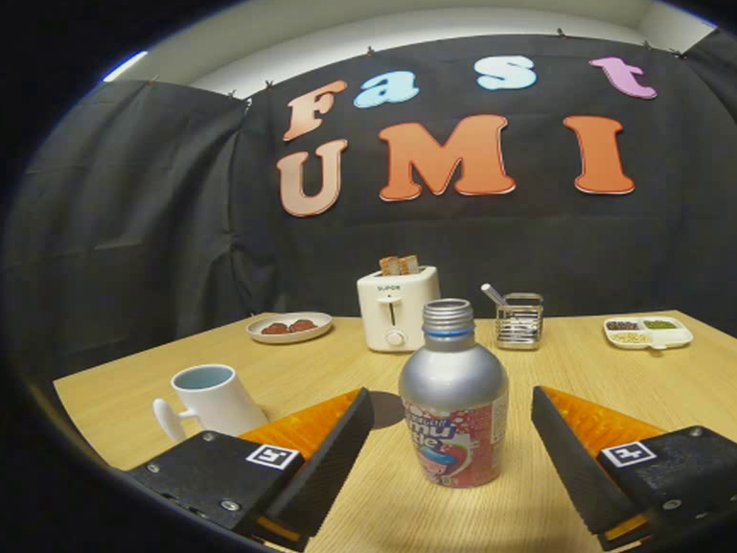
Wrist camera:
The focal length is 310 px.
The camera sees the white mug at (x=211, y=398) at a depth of 24 centimetres.
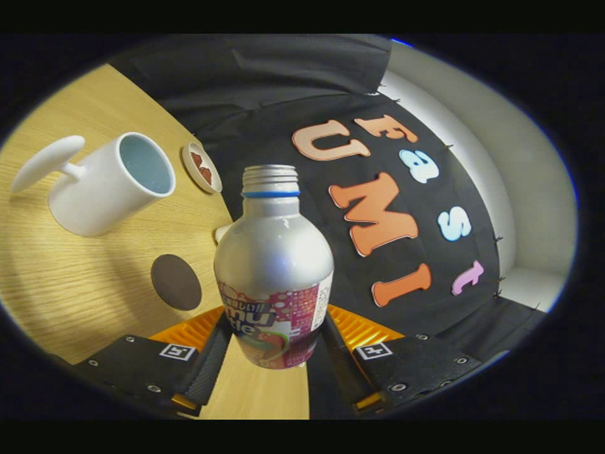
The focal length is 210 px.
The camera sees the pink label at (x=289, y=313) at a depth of 10 centimetres.
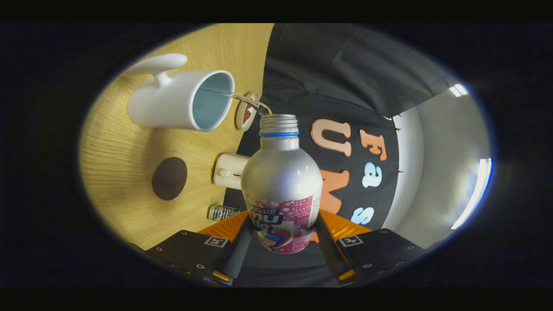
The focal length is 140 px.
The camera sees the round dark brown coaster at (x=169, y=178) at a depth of 20 centimetres.
